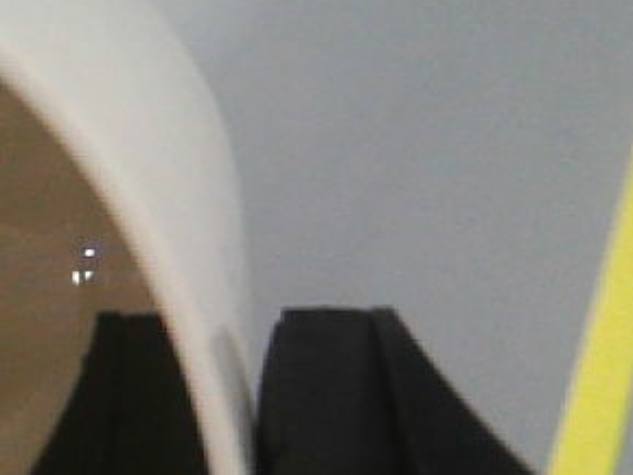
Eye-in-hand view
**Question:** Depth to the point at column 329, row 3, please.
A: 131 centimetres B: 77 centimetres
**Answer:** A: 131 centimetres

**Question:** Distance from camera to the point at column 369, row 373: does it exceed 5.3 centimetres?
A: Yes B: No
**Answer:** A: Yes

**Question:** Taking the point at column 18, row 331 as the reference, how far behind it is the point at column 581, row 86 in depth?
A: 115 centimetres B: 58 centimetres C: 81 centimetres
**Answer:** A: 115 centimetres

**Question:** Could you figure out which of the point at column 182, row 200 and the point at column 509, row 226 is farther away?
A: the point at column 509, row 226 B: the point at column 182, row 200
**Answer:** A: the point at column 509, row 226

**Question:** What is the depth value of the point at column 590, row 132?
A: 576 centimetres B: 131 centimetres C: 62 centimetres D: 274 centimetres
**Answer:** B: 131 centimetres

